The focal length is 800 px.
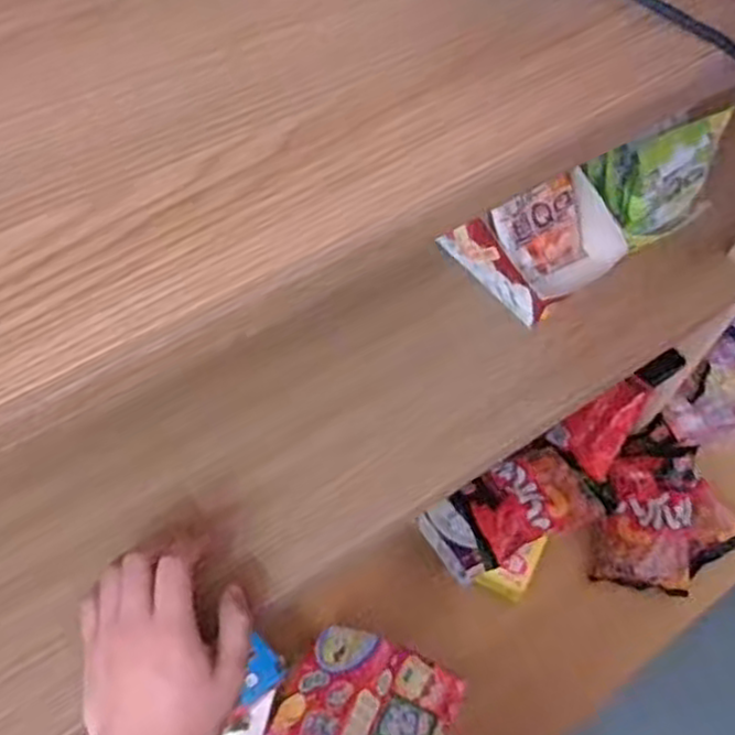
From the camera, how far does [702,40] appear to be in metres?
0.349

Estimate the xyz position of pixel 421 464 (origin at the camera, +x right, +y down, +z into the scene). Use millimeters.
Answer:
(42, 77, 633)

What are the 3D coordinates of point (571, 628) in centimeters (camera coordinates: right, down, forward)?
(24.0, 30.8, 94.4)

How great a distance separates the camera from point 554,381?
2.320ft

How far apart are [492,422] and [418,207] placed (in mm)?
399

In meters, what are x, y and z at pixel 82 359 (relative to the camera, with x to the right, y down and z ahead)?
(-0.086, -0.002, 0.239)

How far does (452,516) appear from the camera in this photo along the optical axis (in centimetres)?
86.2

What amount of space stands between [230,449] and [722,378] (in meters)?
0.687

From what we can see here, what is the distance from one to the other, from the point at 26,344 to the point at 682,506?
2.766 ft

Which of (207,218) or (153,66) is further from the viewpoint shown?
(153,66)

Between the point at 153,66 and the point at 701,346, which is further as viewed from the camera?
the point at 701,346

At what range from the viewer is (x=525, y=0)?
35.7cm

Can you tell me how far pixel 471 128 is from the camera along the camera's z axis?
12.28 inches

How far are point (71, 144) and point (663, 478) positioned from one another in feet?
2.641

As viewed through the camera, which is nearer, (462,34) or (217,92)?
(217,92)

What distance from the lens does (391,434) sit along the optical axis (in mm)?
628

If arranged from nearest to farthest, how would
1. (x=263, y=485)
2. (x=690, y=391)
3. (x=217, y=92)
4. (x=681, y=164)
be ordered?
(x=217, y=92)
(x=263, y=485)
(x=681, y=164)
(x=690, y=391)

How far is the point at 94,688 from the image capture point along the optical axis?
476 millimetres

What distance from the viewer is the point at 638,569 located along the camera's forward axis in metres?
0.916

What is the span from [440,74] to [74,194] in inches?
5.96

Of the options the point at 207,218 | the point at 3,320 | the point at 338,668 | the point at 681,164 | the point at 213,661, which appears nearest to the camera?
the point at 3,320

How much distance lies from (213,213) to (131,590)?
0.296m

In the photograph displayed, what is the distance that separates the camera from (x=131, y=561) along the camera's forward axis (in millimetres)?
490
